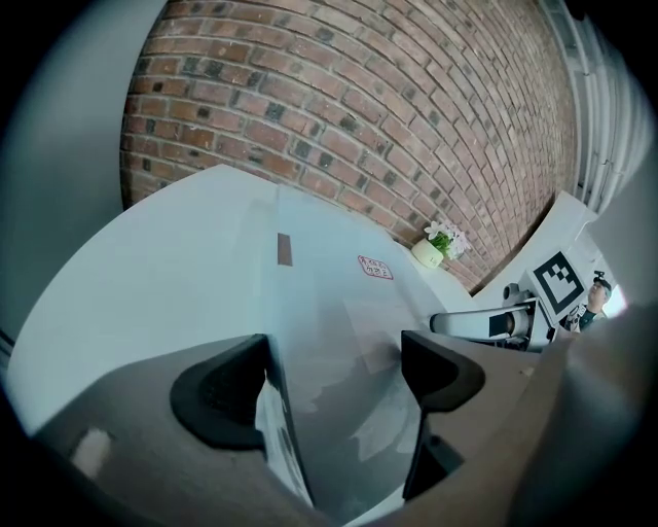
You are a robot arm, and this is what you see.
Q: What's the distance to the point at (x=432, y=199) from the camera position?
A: 0.474 m
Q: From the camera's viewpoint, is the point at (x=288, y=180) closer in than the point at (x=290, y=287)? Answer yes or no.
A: no
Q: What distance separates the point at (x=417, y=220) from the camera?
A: 0.531 m
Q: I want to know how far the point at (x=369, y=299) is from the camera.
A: 0.119 m
